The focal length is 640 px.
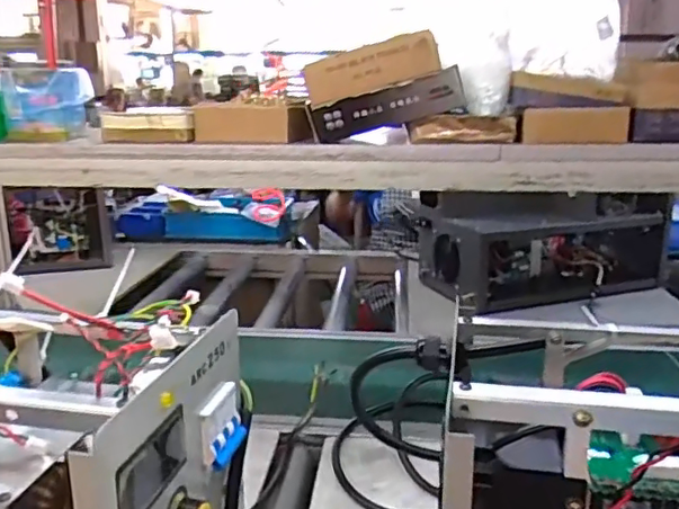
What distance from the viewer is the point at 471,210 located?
144.2 cm

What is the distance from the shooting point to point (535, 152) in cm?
82.1

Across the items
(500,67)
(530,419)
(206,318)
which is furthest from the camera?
(206,318)

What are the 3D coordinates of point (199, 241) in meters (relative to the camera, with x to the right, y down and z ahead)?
(-0.435, -0.041, 1.989)

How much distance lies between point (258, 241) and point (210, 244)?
0.496 feet

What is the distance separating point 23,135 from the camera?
0.941 metres

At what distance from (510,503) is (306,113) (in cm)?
59.8

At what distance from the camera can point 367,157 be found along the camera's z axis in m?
0.849

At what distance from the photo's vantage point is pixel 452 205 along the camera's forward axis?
146.2 cm

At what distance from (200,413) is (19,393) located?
4.57 inches

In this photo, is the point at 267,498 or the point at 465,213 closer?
the point at 267,498

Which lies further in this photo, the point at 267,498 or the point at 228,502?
the point at 267,498

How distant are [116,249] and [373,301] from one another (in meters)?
0.824

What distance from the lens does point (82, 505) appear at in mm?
324

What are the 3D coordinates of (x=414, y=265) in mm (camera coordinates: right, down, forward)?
(204, 29, 1741)

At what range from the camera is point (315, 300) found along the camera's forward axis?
2.237m

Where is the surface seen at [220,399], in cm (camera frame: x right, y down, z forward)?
(-8.6, 10.4, 46.2)

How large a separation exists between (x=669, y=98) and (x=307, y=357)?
74.2 cm

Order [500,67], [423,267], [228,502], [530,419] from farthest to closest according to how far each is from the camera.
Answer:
[423,267]
[500,67]
[228,502]
[530,419]

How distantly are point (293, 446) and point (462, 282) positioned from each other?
2.202ft

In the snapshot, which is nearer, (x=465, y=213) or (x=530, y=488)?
(x=530, y=488)

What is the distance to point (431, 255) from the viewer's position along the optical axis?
1558mm

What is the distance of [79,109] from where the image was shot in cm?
99.0
